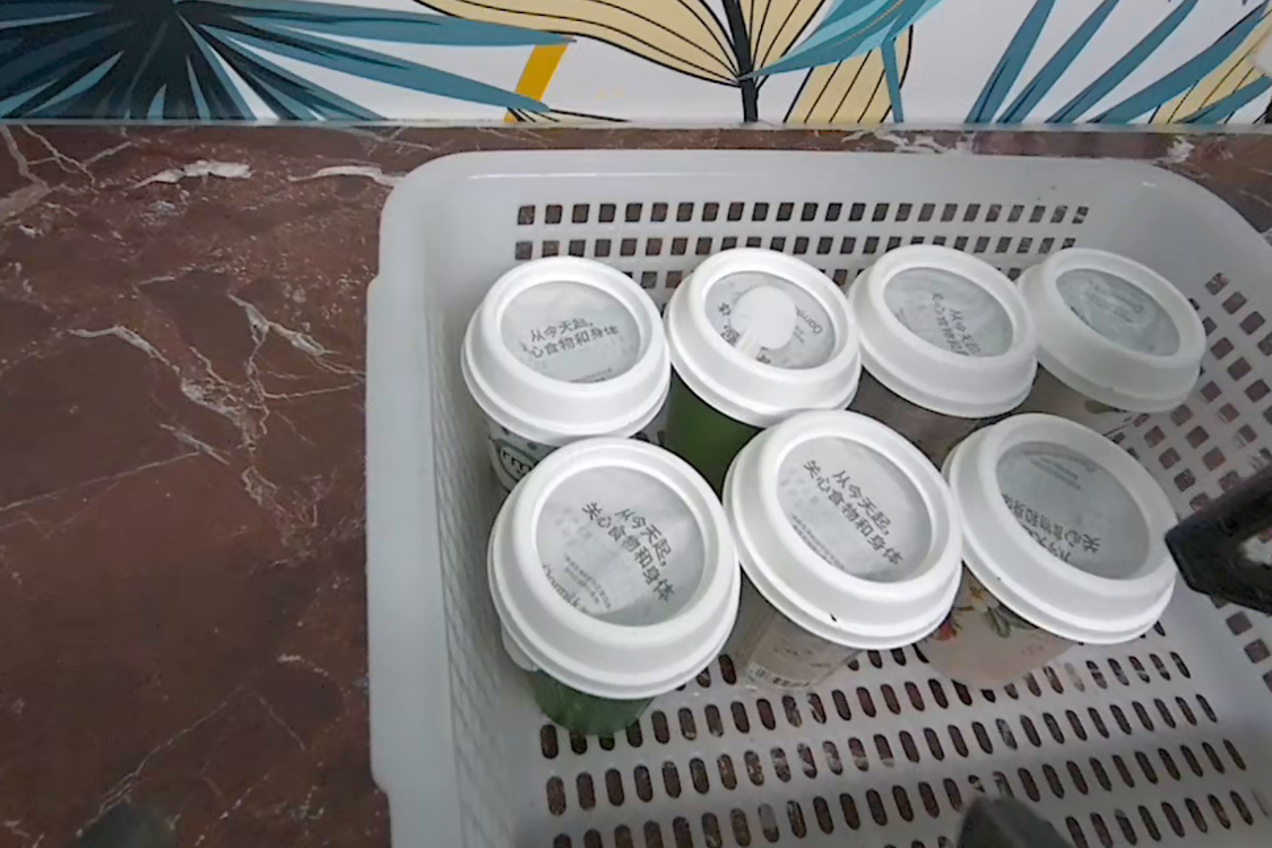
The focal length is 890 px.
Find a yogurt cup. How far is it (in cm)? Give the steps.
Pixel: (839, 501)
Edge pixels: (736, 551), (960, 547)
Size in pixels = √((960 − 736)² + (551 − 547)²) = 224 px
Actual size ≈ 6.6 cm
Distance from the camera = focal length × actual size ÷ size in pixels = 890 × 6.6 ÷ 224 = 26.2 cm
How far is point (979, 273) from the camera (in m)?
0.350
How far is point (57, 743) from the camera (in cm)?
27.7
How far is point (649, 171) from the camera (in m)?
0.336
